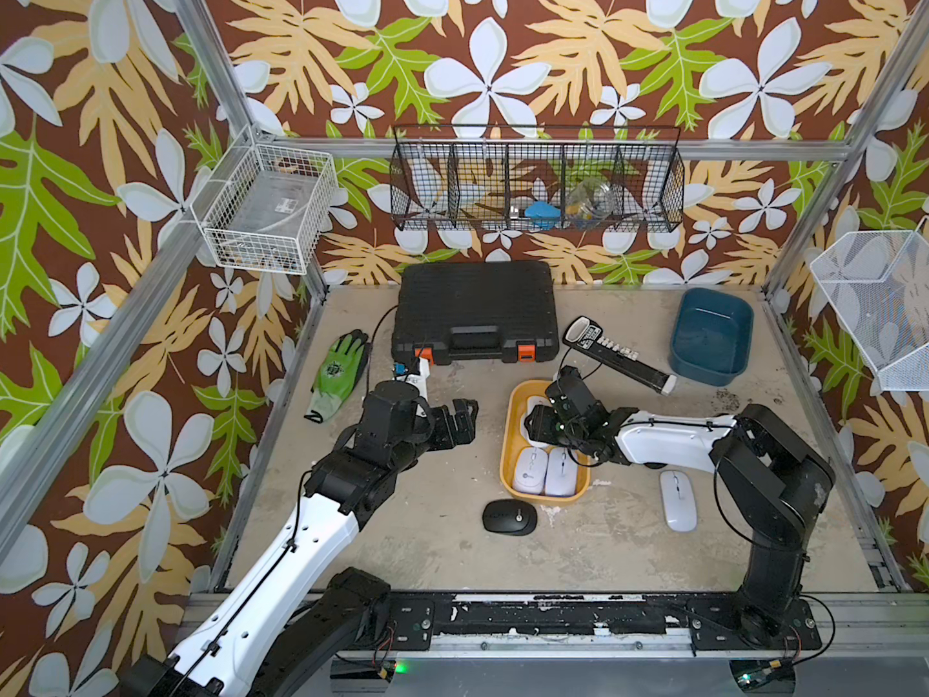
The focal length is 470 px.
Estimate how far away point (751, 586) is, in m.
0.633
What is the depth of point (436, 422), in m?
0.688
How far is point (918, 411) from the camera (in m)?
0.803
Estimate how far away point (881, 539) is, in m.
0.890
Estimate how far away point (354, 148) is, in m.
0.923
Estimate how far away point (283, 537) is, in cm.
48.3
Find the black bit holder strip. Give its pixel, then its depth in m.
(583, 332), 1.122 m
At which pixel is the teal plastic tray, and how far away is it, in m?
(713, 328), 1.167 m
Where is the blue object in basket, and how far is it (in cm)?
(544, 215), 95.7 cm
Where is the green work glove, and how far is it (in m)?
(347, 359), 1.064 m
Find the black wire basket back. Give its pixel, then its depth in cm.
(461, 179), 99.4 cm
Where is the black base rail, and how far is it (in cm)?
(481, 621), 76.6 cm
